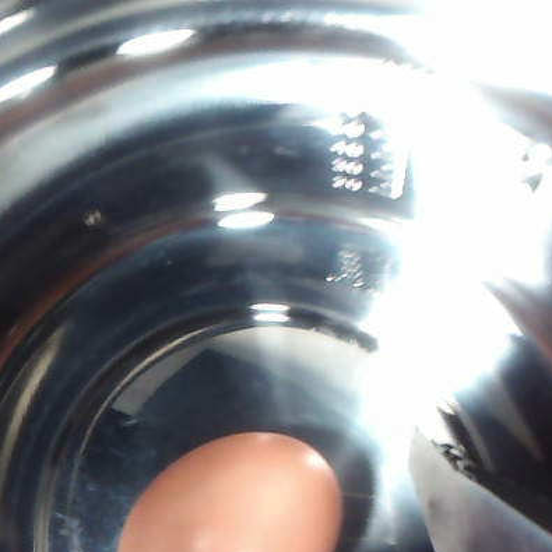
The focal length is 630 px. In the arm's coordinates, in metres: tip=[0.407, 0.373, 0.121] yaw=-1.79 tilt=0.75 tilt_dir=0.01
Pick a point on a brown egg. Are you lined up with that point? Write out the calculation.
Brown egg: at (231, 526)
Where the gripper would land if it went straight down: (207, 460)
Offset right in the picture ≈ 0.005 m
Offset up in the picture ≈ -0.014 m
Picture right, in the arm's axes = (cos(yaw), sin(yaw)) = (cos(-1.79), sin(-1.79)) = (-0.217, -0.976)
Picture up, in the arm's axes = (-sin(yaw), cos(yaw)) = (0.976, -0.217)
Move = offset right × picture right + offset up × picture up = 0.005 × (-0.217, -0.976) + (-0.014) × (0.976, -0.217) = (-0.015, -0.002) m
Target = tip + move = (0.407, 0.373) + (-0.015, -0.002) = (0.392, 0.371) m
Distance to move = √((-0.015)² + (-0.002)²) = 0.015 m
Lined up (within 0.02 m)? 0.015 < 0.02, so yes
